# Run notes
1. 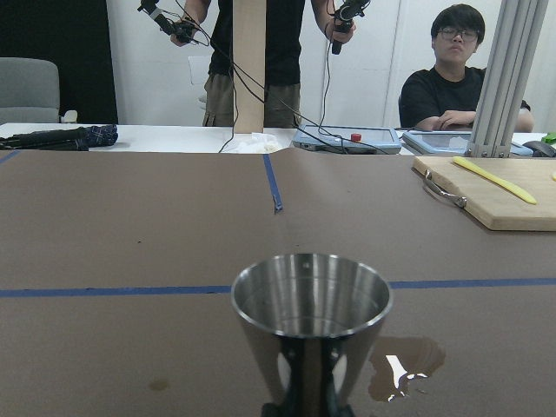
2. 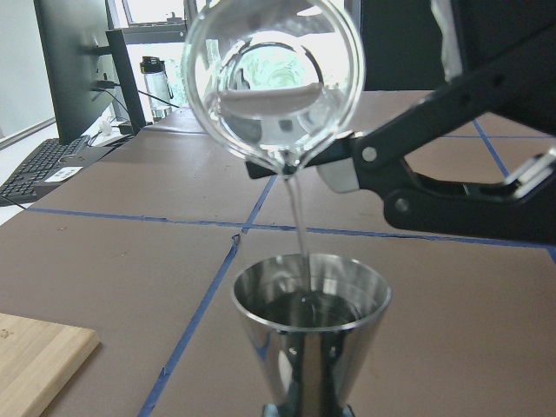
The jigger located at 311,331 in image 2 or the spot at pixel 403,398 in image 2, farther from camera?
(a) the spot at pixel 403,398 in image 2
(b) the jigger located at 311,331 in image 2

a

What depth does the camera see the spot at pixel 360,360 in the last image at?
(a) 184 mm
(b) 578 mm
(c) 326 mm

a

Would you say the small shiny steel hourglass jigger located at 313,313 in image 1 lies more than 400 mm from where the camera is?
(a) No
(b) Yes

a

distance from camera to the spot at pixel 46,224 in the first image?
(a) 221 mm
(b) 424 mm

b

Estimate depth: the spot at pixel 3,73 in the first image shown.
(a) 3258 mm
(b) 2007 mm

b

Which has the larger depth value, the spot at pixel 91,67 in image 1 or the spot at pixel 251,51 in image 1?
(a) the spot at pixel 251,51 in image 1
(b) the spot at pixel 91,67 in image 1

b

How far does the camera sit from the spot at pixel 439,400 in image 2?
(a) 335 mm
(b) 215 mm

a

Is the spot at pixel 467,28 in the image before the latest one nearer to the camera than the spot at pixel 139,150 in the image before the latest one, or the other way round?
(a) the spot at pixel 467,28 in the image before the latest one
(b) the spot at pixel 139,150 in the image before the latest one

b

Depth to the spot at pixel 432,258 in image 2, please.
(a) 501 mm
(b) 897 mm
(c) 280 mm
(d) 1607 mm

a

